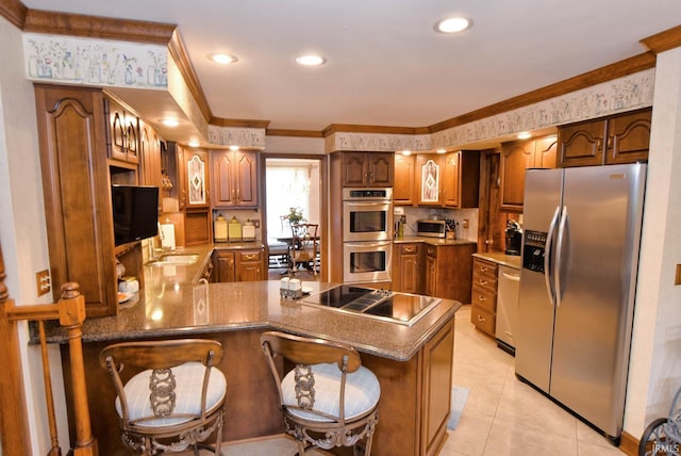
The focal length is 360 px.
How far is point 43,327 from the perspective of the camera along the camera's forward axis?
5.41ft

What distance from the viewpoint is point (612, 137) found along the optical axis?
8.40 ft

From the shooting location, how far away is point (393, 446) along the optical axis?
2.00m

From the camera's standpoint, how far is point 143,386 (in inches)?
67.2

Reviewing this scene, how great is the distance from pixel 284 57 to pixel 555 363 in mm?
2967

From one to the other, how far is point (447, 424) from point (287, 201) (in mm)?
6879

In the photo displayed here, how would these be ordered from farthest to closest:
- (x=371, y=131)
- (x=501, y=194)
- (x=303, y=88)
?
(x=371, y=131) > (x=501, y=194) > (x=303, y=88)

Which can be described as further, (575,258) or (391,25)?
(575,258)

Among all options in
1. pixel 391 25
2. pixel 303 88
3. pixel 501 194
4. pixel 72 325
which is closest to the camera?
pixel 72 325

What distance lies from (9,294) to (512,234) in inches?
163

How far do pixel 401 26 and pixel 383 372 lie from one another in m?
1.85

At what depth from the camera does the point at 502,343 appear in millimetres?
3770

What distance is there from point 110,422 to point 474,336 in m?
3.52

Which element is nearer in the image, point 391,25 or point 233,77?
point 391,25

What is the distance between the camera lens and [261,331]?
87.7 inches

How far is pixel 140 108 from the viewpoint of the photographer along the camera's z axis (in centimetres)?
238

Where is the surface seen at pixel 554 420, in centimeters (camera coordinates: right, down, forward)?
(154, 138, 262)

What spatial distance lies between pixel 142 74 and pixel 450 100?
8.72ft

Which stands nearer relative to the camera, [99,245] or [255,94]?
[99,245]

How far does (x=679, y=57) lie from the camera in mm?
1995

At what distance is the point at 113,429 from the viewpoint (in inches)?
81.0

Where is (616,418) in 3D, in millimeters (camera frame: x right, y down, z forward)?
(1775, 1221, 2344)

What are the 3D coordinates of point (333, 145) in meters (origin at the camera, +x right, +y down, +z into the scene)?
(-0.09, -1.12, 4.95)
